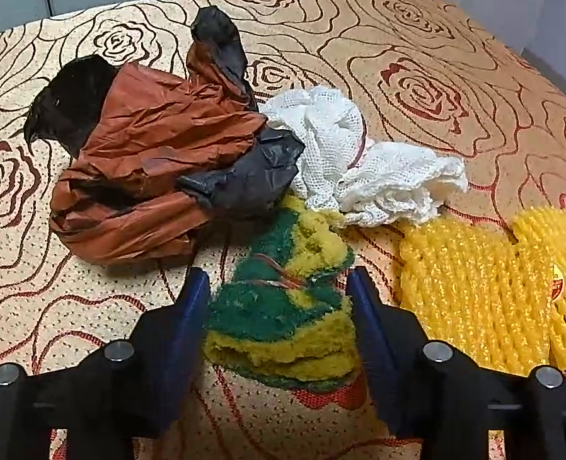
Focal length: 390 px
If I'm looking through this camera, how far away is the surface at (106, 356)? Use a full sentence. The picture puts the surface at (106, 356) at a depth of 78 mm.
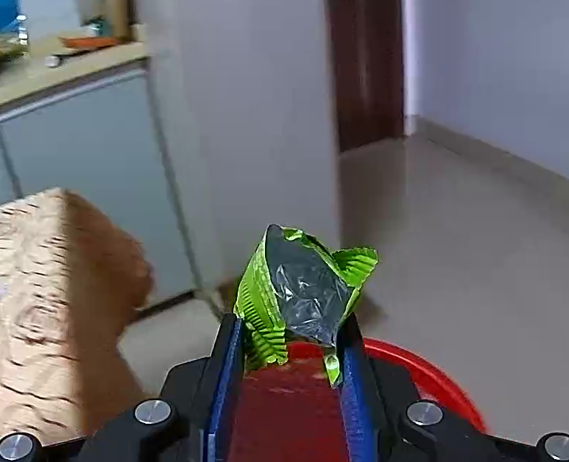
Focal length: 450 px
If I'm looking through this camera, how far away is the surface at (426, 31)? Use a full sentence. The picture puts the surface at (426, 31) at a depth of 1965 mm.
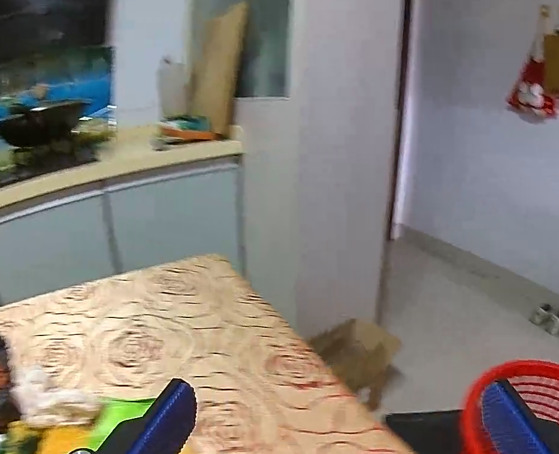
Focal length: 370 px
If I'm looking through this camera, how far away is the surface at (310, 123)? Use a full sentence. The picture puts the surface at (310, 123) at a depth of 801 mm.
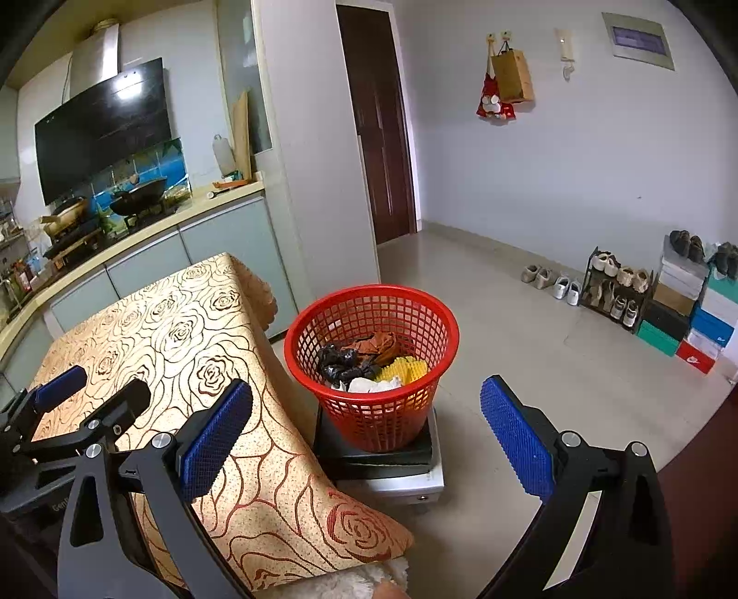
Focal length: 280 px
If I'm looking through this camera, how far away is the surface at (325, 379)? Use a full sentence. The picture puts the surface at (325, 379) at a depth of 372 mm.
